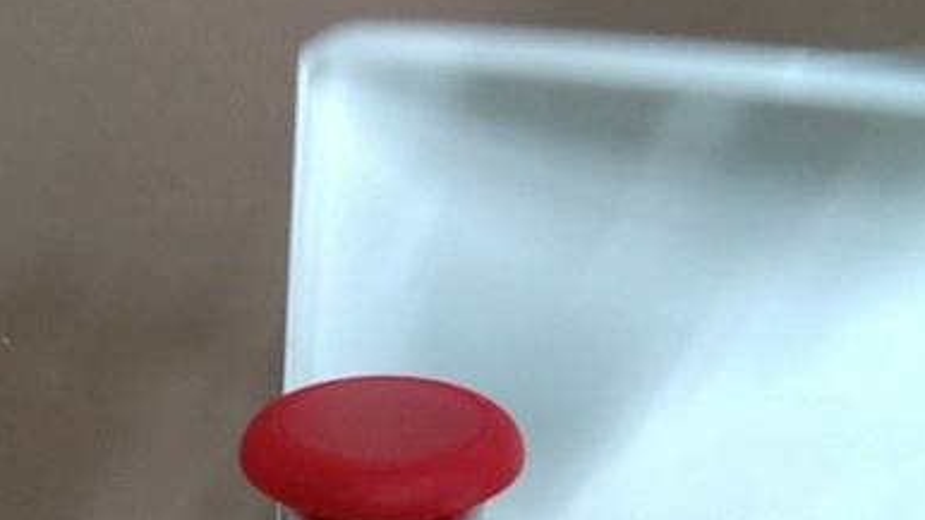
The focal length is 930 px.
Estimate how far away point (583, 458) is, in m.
0.245
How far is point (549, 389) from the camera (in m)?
0.238
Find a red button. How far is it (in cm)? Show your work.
Position in the image: (372, 456)
Opposite edges: (243, 460), (523, 460)
Span in pixels = 523 - 243 = 280 px
Actual span ≈ 3.9 cm
Distance from the camera = focal length * actual span / span in pixels = 930 * 3.9 / 280 = 13.0 cm
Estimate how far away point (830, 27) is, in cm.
33.3
